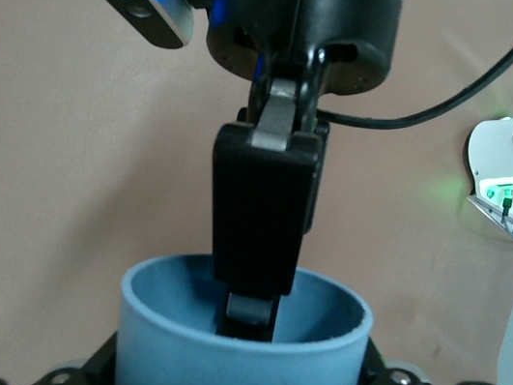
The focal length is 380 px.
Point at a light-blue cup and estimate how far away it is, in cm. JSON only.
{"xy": [185, 376], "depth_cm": 9.2}
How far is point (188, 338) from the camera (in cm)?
9.1
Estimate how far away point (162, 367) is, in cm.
9.5
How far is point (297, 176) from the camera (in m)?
0.110
